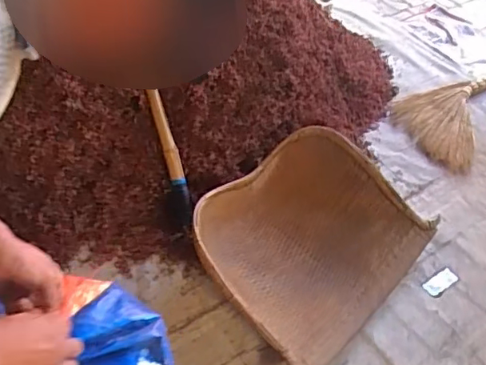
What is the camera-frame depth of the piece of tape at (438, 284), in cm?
161.3
